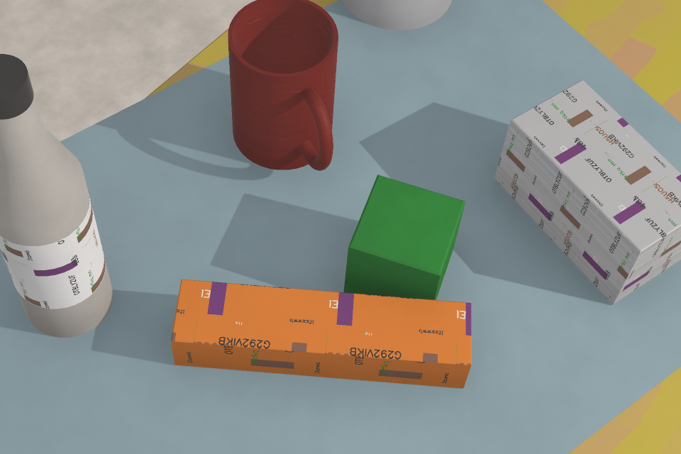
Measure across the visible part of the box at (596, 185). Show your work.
Real size ≈ 15.1 cm
Endpoints: (526, 110), (671, 265)
Size in the image = √((671 - 526)² + (265 - 110)²) = 212 px
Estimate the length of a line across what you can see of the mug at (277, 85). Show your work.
Real size ≈ 7.4 cm
Endpoints: (230, 85), (335, 85)
Size in the image = 335 - 230 = 105 px
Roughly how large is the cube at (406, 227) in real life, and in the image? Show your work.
Real size ≈ 7.7 cm
Endpoints: (386, 295), (419, 187)
Size in the image = √((419 - 386)² + (295 - 187)²) = 113 px
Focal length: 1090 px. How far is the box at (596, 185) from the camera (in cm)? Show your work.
Depth = focal length × real size / size in the image = 1090 × 15.1 / 212 = 77.6 cm
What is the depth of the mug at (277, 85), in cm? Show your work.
Depth = focal length × real size / size in the image = 1090 × 7.4 / 105 = 76.8 cm
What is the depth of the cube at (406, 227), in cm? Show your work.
Depth = focal length × real size / size in the image = 1090 × 7.7 / 113 = 74.3 cm
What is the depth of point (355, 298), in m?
0.723
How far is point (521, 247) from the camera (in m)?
0.795
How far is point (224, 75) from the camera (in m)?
0.871
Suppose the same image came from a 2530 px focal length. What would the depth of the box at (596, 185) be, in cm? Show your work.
Depth = focal length × real size / size in the image = 2530 × 15.1 / 212 = 180.2 cm
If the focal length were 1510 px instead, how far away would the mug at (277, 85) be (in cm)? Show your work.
Depth = focal length × real size / size in the image = 1510 × 7.4 / 105 = 106.4 cm
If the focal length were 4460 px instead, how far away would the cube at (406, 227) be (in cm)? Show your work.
Depth = focal length × real size / size in the image = 4460 × 7.7 / 113 = 303.9 cm
